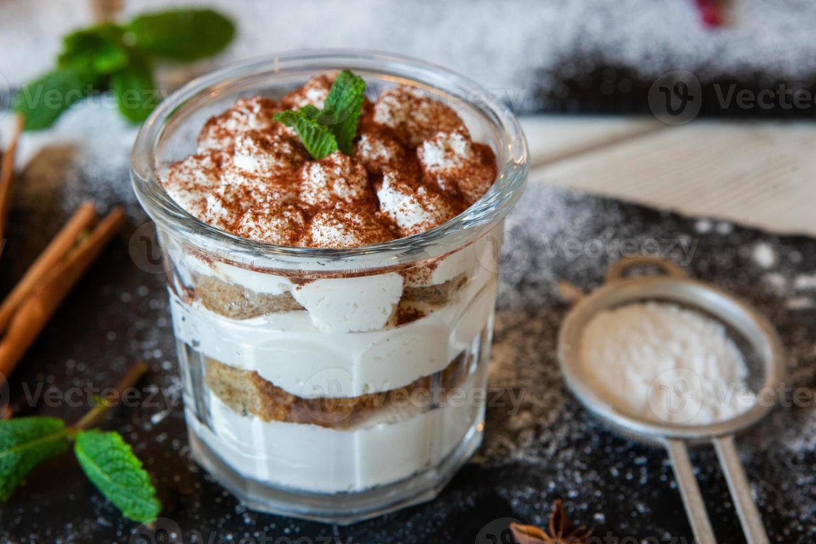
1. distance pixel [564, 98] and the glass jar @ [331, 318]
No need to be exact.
About 9 inches.
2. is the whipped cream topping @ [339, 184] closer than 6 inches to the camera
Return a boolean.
False
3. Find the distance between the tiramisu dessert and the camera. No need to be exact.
About 11 inches.
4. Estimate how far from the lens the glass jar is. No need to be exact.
About 11 inches.
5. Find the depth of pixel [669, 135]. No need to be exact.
About 19 inches.
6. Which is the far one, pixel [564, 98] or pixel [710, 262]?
Pixel [564, 98].
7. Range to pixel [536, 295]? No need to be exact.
About 15 inches.
